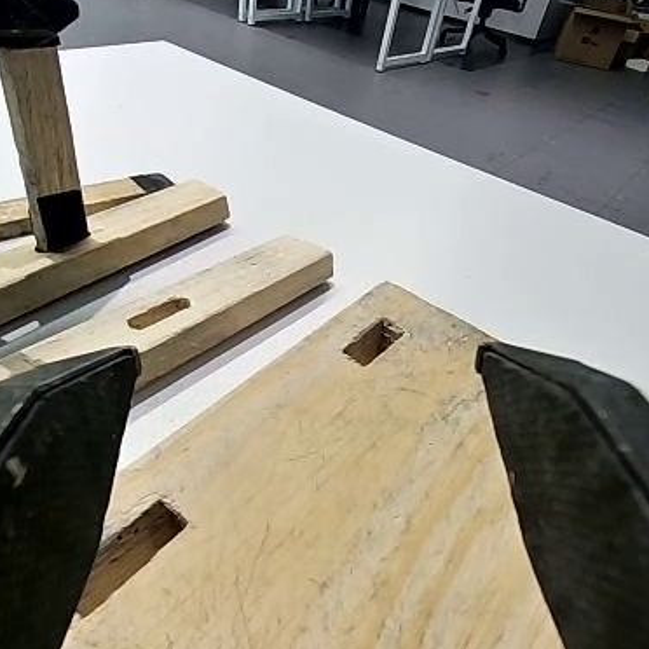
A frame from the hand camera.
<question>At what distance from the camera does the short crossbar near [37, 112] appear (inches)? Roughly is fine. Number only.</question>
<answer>10</answer>
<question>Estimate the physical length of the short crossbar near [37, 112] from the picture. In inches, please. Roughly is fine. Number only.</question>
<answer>4</answer>
